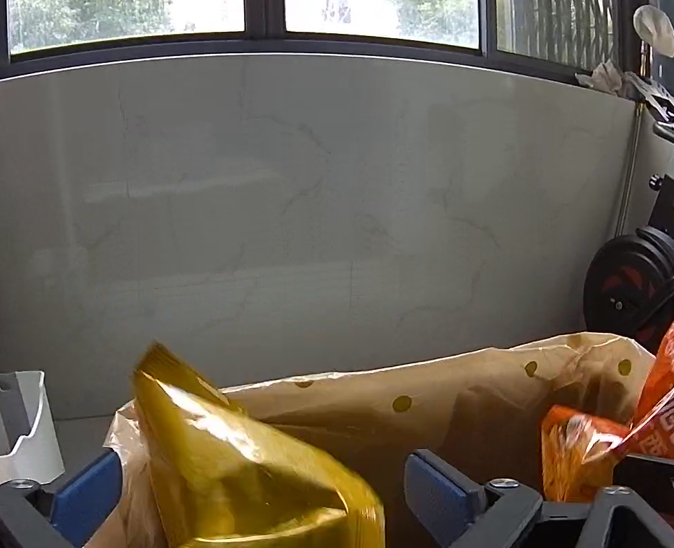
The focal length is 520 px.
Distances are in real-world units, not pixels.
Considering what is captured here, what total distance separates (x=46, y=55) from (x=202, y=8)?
1.446 feet

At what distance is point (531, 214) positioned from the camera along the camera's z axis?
1.664m

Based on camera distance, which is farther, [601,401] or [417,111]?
[417,111]

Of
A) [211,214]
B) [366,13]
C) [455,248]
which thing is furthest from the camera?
[455,248]

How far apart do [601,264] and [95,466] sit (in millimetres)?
1796

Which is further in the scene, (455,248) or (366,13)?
(455,248)

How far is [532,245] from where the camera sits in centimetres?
170.7

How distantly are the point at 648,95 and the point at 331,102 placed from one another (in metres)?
0.958

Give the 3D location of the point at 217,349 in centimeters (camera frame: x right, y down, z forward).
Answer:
(-34.2, 21.4, 144.8)

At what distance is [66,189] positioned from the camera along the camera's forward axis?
3.805 ft

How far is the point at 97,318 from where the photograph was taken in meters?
1.295

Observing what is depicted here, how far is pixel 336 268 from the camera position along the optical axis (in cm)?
148.9

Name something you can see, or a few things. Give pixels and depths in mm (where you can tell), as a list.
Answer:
- grey low wall (272, 199): 1359 mm
- yellow snack bag (258, 490)
- brown paper bag (410, 414): 269 mm

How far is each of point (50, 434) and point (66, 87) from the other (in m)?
0.822

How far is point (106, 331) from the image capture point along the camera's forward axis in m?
1.315

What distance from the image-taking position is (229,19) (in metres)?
1.305

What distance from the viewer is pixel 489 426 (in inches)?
11.13

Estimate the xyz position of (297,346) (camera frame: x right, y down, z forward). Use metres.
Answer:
(-0.117, 0.215, 1.531)
